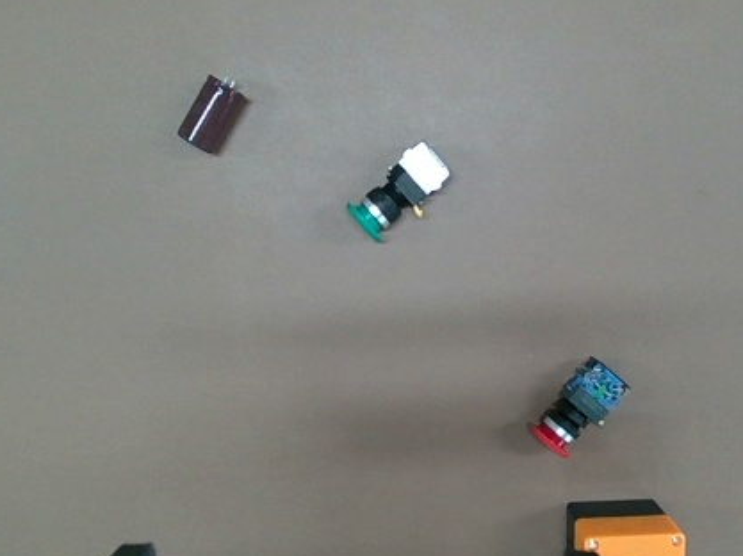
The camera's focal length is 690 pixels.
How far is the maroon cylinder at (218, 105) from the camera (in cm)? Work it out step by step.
Real size ~ 5.4 cm
Edge pixels: (196, 145), (232, 81)
Size in pixels = sqrt((232 - 196)**2 + (145 - 81)**2) = 73 px
Depth = focal length * real size / size in pixels = 690 * 5.4 / 73 = 51.0 cm
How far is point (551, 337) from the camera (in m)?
0.56
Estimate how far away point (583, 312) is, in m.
0.56
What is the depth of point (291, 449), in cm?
57.5
